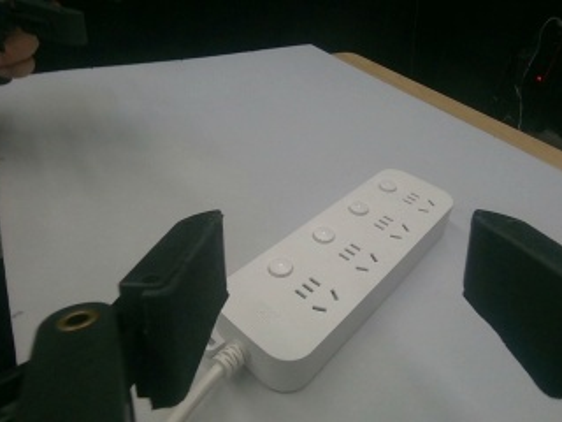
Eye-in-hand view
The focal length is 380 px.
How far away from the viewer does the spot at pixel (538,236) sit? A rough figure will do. 8 centimetres.
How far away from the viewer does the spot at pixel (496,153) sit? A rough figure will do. 42 centimetres.
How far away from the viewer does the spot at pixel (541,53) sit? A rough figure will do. 173 centimetres.
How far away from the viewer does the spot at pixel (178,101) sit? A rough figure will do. 49 centimetres.
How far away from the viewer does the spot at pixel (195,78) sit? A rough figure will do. 55 centimetres.
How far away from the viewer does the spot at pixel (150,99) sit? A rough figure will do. 48 centimetres.
